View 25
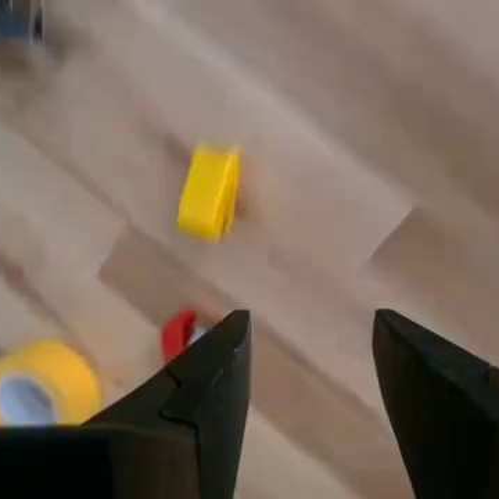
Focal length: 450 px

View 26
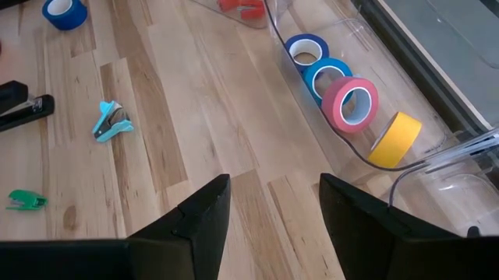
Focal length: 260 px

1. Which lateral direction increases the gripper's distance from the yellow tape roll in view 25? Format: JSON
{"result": "right"}
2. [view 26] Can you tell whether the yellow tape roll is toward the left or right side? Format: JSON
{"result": "right"}
